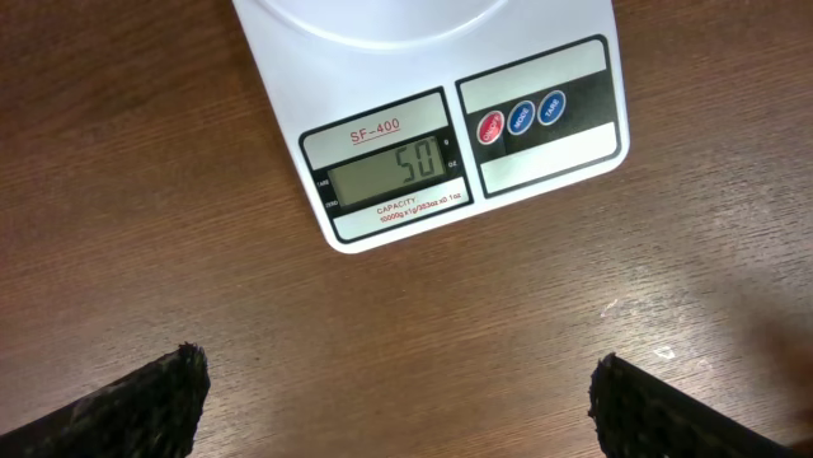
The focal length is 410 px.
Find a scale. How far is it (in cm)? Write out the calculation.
Pixel: (450, 106)
Endpoints: (281, 126), (628, 126)
Size in the image = 628 − 281 = 347 px
True size ≈ 15.8 cm
Distance from the camera = focal length × true size ÷ size in the image = 410 × 15.8 ÷ 347 = 18.7 cm
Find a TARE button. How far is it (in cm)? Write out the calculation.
Pixel: (521, 118)
Endpoints: (519, 134), (523, 100)
Size in the image = √((523 − 519)² + (134 − 100)²) = 34 px
True size ≈ 1.5 cm
Distance from the camera = focal length × true size ÷ size in the image = 410 × 1.5 ÷ 34 = 18.1 cm
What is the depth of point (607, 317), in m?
0.230
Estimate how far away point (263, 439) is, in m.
0.239
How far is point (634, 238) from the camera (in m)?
0.221
